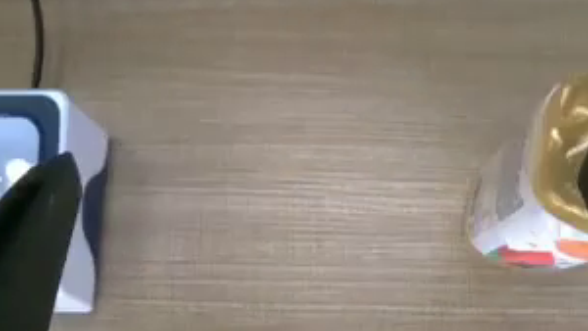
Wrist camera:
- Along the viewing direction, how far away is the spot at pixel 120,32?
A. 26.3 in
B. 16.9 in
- B.
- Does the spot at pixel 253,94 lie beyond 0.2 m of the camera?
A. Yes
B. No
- A.
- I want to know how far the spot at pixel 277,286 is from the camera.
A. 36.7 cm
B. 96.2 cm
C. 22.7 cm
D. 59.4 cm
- A.
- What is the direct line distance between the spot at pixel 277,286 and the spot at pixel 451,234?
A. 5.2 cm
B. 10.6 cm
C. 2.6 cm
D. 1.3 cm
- B.
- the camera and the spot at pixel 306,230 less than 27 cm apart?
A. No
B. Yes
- A.
